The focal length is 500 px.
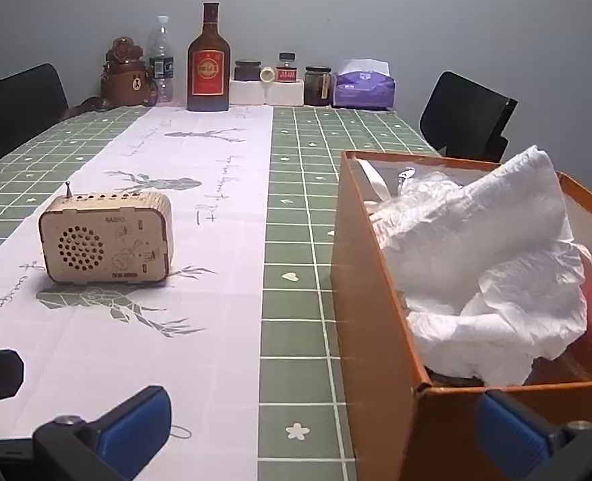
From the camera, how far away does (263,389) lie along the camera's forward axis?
31.9 centimetres

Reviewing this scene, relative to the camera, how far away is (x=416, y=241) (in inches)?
10.91

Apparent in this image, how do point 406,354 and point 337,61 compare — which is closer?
point 406,354

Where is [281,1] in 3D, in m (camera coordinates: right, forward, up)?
(-0.043, 1.178, 0.600)

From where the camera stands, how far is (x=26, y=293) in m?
0.408

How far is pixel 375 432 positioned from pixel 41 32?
1367mm

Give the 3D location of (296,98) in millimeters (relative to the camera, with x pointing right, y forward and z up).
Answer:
(-1, 1201, 345)

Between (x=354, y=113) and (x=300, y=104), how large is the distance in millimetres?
145

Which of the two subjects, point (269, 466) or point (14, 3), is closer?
point (269, 466)

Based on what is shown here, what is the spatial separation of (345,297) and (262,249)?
17.1 centimetres

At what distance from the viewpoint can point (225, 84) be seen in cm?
110.3

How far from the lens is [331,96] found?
1.222 metres

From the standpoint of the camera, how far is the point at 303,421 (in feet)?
0.968

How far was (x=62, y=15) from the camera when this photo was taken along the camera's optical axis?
3.796 ft

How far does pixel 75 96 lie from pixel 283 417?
4.016 feet

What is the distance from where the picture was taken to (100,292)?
415 millimetres

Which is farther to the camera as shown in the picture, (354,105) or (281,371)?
(354,105)

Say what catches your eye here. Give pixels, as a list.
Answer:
- orange box (559, 414)
